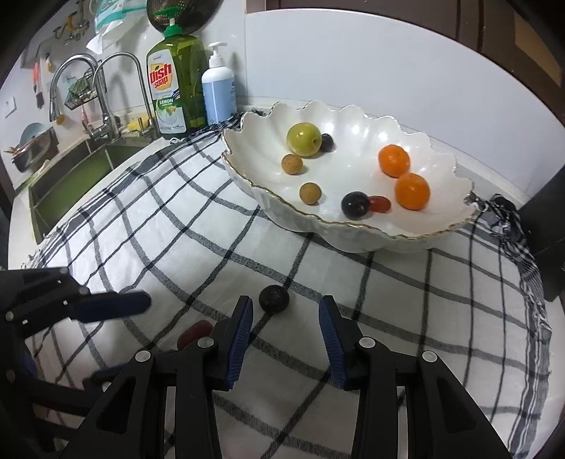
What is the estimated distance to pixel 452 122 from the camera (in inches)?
9.21

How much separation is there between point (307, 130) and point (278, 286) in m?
0.210

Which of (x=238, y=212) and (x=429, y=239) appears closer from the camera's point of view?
(x=429, y=239)

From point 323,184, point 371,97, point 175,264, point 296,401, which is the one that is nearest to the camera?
point 296,401

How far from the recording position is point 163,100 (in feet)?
0.982

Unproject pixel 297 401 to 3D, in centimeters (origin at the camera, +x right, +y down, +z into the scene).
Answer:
(0.8, 10.4, 11.6)

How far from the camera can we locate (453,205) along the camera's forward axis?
175mm

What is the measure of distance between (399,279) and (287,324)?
4.28 inches

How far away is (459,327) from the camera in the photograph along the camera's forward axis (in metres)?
0.141

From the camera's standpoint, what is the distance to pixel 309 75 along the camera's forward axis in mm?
291

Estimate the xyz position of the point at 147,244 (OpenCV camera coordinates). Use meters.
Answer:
(-0.147, 0.002, 0.197)

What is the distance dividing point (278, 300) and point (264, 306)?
11 mm

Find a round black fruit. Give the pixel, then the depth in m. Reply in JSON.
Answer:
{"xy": [273, 298], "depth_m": 0.154}

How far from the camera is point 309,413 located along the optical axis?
0.110 metres

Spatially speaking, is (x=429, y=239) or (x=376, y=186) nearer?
(x=429, y=239)

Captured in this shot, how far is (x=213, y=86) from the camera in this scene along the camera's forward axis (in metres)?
0.294

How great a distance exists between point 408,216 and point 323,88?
262 mm

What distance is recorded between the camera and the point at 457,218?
0.148 meters
